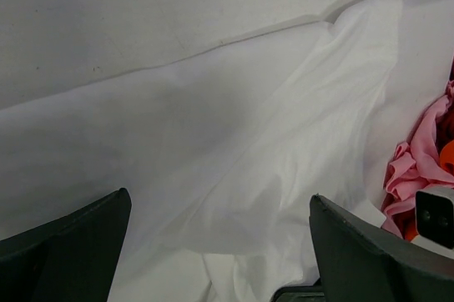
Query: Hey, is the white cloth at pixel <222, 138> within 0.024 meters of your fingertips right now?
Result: No
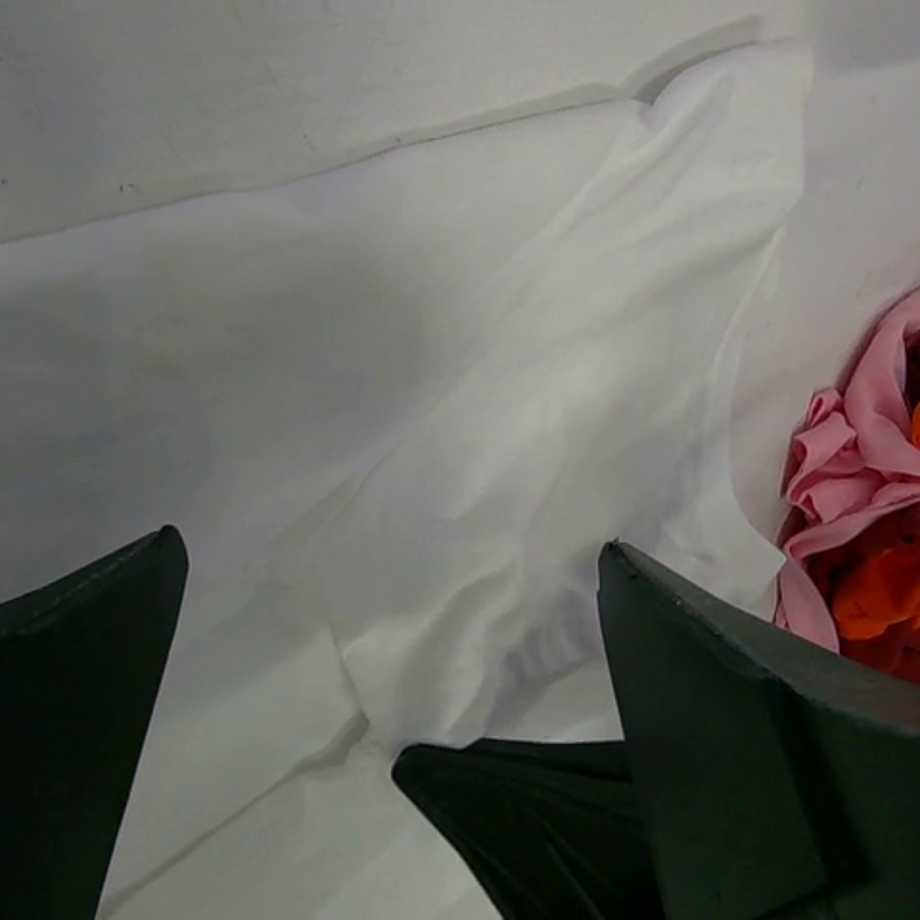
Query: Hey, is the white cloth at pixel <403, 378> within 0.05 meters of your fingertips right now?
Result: No
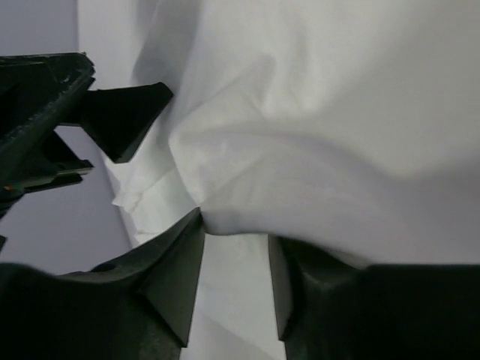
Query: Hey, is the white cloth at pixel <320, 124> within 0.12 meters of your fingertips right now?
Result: Yes
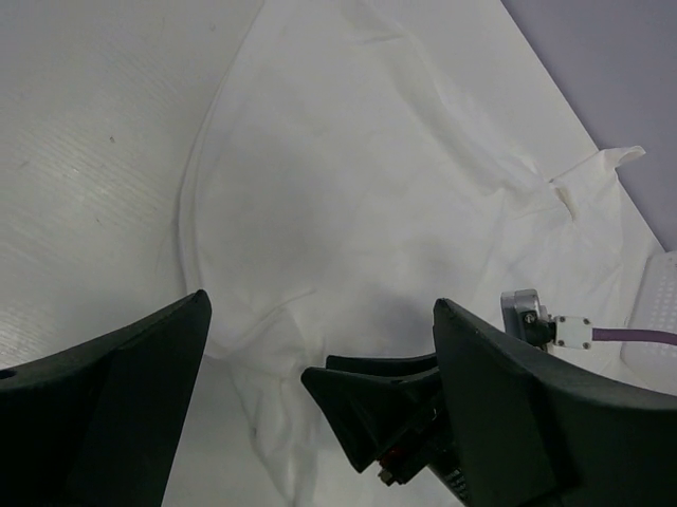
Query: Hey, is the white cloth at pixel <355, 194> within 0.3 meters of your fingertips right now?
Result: Yes
